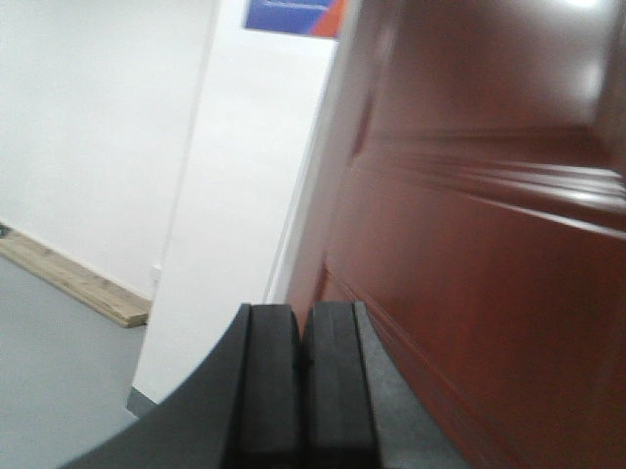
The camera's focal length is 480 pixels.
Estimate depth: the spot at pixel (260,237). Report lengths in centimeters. Approximately 141.6 centimeters
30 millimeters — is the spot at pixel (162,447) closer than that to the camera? Nope
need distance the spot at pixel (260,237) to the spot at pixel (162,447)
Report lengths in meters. Approximately 1.356 meters
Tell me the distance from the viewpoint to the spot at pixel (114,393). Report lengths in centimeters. Approximately 184.5 centimeters
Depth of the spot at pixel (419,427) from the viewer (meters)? Approximately 0.073 meters
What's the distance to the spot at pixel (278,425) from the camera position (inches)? Approximately 3.0 inches
